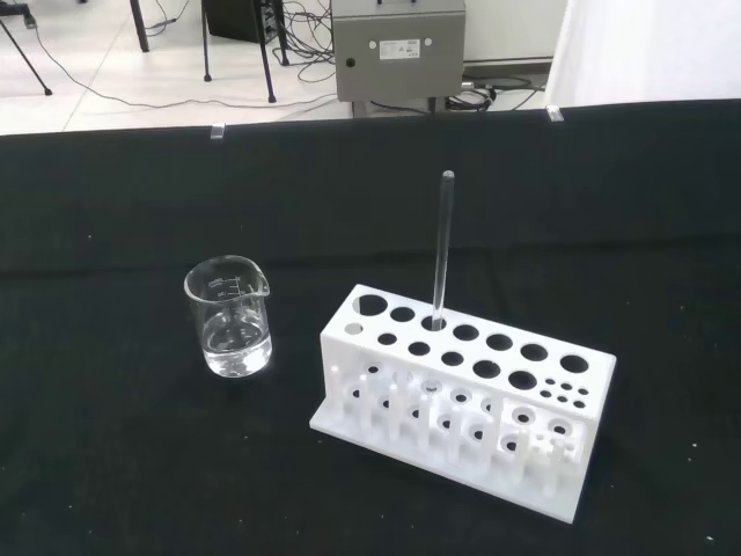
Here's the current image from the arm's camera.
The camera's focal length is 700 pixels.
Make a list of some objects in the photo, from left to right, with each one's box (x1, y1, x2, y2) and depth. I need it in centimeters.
1. clear glass beaker: [184, 255, 272, 378], 67.9 cm
2. white test tube rack: [310, 285, 616, 522], 54.8 cm
3. gray metal box: [332, 0, 465, 102], 240.3 cm
4. glass stirring rod: [431, 170, 455, 331], 47.0 cm

